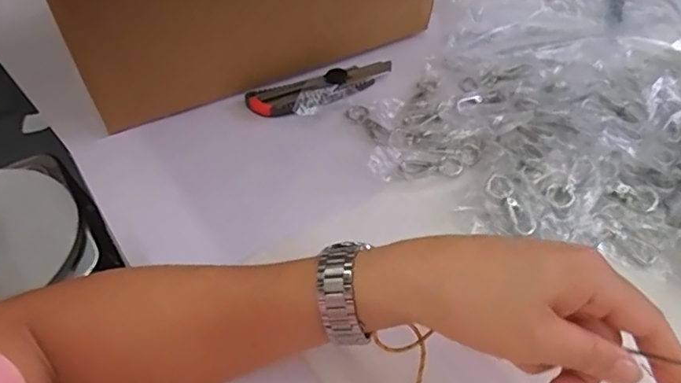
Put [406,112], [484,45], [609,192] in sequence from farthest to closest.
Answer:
[484,45]
[406,112]
[609,192]

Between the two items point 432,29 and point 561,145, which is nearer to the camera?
point 561,145

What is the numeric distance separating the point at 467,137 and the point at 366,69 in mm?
137

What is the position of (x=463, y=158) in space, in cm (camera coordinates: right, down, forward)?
(11.5, -3.1, 48.4)

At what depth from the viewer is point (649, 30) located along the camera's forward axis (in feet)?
1.827

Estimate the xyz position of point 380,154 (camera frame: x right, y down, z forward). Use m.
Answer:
(0.037, -0.034, 0.478)

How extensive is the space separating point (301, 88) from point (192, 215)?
6.52 inches

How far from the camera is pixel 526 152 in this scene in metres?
0.449

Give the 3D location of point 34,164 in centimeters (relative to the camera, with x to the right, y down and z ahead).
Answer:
(-52.3, -4.6, 90.4)

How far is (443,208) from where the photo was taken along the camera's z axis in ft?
1.452

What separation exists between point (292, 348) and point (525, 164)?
9.98 inches

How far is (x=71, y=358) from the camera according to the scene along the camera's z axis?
0.318 m

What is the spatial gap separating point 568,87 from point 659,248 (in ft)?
0.537

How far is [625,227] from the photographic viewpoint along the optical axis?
423 millimetres

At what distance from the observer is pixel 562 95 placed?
0.483 m

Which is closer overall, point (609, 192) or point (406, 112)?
point (609, 192)

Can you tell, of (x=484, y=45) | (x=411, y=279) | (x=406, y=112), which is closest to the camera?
(x=411, y=279)

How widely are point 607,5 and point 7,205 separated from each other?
864mm

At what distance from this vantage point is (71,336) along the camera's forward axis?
0.319 meters

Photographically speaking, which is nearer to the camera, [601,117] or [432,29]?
[601,117]

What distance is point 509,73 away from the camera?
0.530 m

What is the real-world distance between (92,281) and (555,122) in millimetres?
389

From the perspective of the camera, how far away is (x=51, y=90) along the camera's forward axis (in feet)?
3.511
